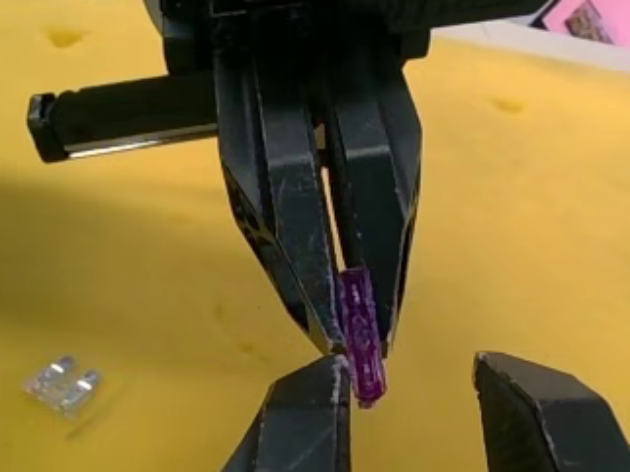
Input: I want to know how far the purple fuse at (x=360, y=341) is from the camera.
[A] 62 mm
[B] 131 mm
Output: B
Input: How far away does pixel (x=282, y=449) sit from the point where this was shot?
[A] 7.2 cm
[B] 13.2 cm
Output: A
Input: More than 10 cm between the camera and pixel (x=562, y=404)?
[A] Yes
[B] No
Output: B
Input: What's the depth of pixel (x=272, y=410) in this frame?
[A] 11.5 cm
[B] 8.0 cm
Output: B
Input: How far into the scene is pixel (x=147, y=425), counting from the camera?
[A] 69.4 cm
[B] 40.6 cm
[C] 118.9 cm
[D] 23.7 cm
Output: D
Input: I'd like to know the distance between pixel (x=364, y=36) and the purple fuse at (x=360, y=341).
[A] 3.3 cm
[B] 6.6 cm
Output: B
